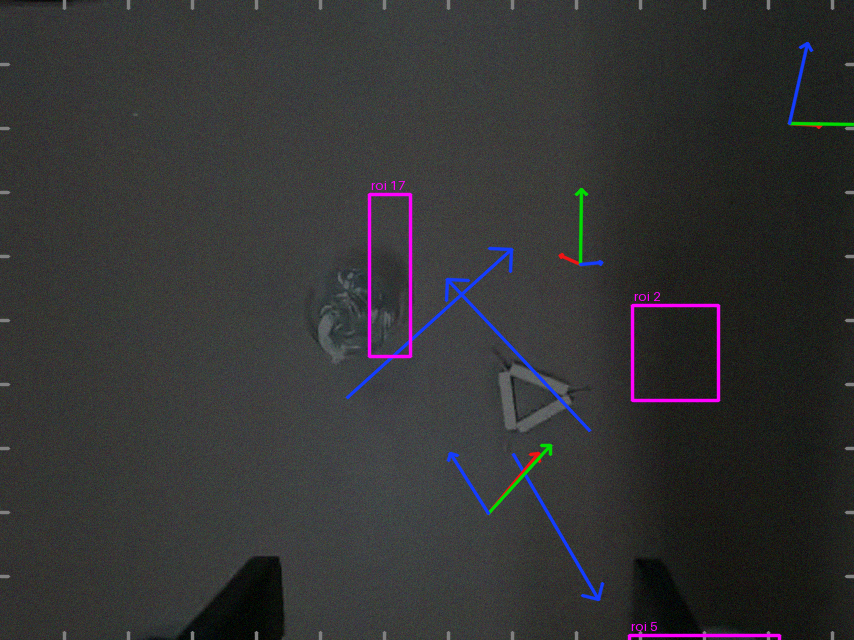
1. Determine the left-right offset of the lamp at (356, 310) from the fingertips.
115 mm to the left
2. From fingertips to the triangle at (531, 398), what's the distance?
~408 mm
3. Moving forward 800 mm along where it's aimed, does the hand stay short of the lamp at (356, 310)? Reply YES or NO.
NO
